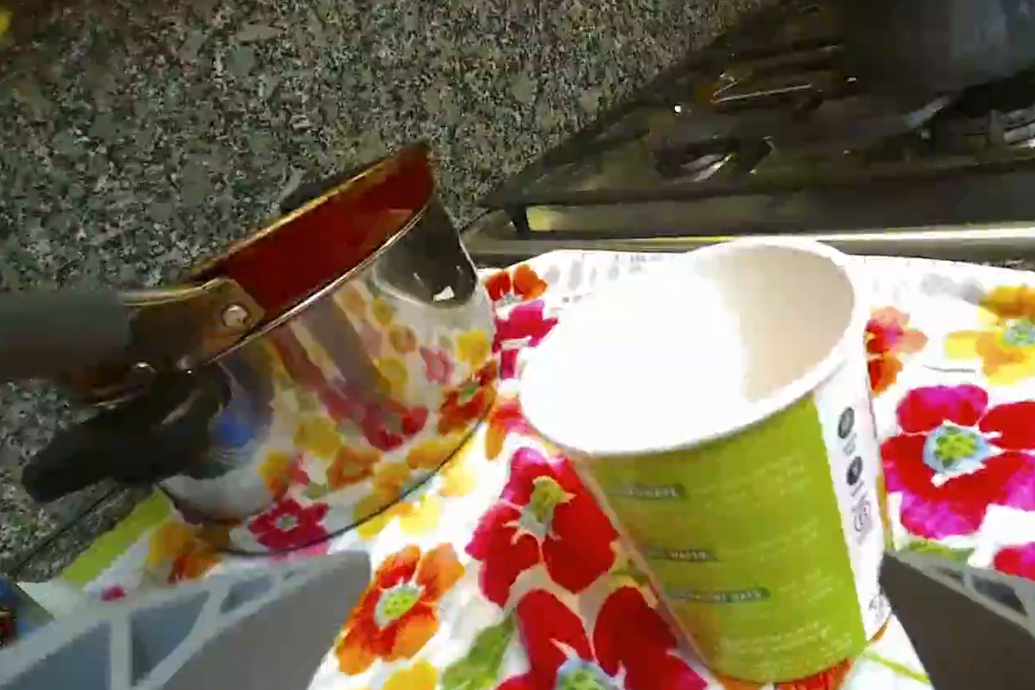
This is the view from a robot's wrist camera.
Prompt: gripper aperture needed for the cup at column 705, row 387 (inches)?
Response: I'd say 2.6 inches.

